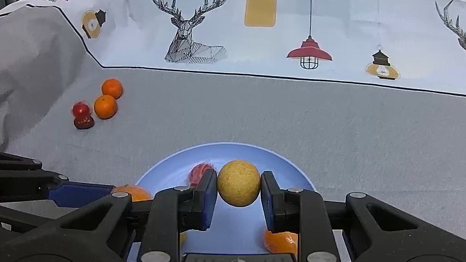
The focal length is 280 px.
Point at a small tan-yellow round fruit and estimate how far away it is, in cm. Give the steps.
Position in the image: (238, 180)
Opposite edges: (238, 160), (238, 206)
Span in the image = 206 − 160 = 46 px
Actual span ≈ 2.3 cm
Distance = focal length × actual span ÷ span in the image = 280 × 2.3 ÷ 46 = 14.0 cm
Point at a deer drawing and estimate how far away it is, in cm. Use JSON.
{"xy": [184, 49], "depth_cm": 53.8}
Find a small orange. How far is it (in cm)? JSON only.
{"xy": [276, 241], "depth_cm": 22.5}
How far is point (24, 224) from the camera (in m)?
0.098
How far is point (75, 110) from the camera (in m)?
0.394
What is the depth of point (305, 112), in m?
0.393
